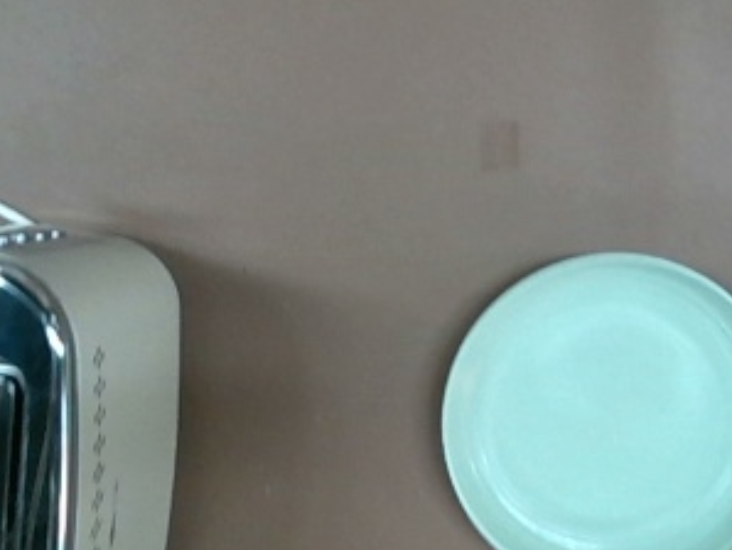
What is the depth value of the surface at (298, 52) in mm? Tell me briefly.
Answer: 567mm from the camera.
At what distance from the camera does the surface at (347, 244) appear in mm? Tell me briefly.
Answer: The camera is 575mm from the surface at (347, 244).
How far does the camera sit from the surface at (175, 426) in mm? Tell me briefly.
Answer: Roughly 570mm.
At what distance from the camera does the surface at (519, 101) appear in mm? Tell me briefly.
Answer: About 559mm from the camera.
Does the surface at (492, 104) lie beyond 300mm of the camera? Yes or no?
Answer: yes
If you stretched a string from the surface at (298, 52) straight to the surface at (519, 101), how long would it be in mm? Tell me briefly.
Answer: 135mm or so.
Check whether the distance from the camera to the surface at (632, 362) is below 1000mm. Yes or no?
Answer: yes
